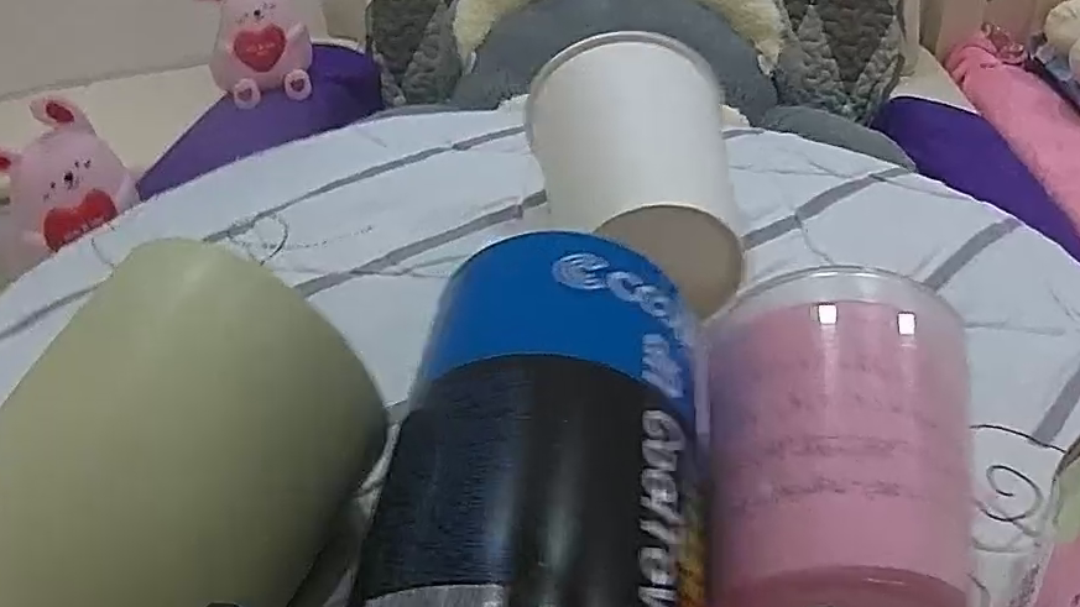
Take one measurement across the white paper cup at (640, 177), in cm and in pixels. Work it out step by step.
Real size ~ 5.5 cm
Edge pixels: (547, 189), (727, 166)
Size in pixels = sqrt((727 - 547)**2 + (189 - 166)**2) = 181 px
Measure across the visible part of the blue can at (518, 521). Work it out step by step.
Real size ~ 5.6 cm
Edge pixels: (373, 513), (704, 533)
Size in pixels = sqrt((704 - 373)**2 + (533 - 513)**2) = 332 px
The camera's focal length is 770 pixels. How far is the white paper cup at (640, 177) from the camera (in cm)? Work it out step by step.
Depth = focal length * real size / size in pixels = 770 * 5.5 / 181 = 23.4 cm
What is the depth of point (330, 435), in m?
0.148
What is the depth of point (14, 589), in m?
0.104
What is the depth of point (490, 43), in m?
0.737
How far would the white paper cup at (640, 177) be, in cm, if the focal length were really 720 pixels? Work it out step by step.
Depth = focal length * real size / size in pixels = 720 * 5.5 / 181 = 21.9 cm
